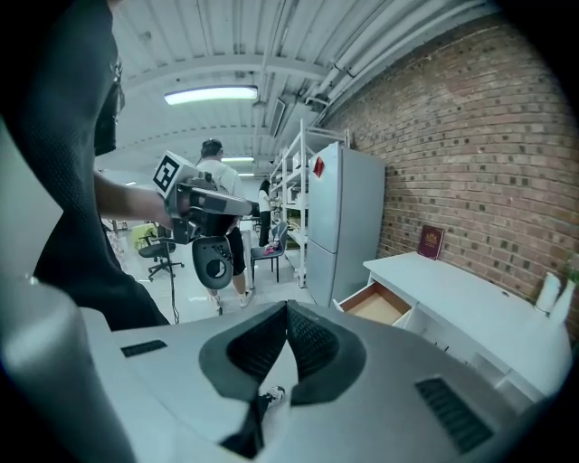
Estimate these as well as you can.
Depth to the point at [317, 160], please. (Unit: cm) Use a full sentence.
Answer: In this image, the depth of the point at [317, 160] is roughly 104.4 cm.
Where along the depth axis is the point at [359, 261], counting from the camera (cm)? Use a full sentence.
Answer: Looking through the camera, the point at [359, 261] is about 111.2 cm away.
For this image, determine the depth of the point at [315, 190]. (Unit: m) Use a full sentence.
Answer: From the lens, the point at [315, 190] is about 1.181 m away.
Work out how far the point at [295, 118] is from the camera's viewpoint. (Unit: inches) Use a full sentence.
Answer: The estimated depth of the point at [295, 118] from the camera is 72.4 in.
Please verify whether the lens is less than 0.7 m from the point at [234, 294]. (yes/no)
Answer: No.
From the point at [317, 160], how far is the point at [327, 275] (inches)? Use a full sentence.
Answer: The estimated distance from the point at [327, 275] to the point at [317, 160] is 38.2 in.
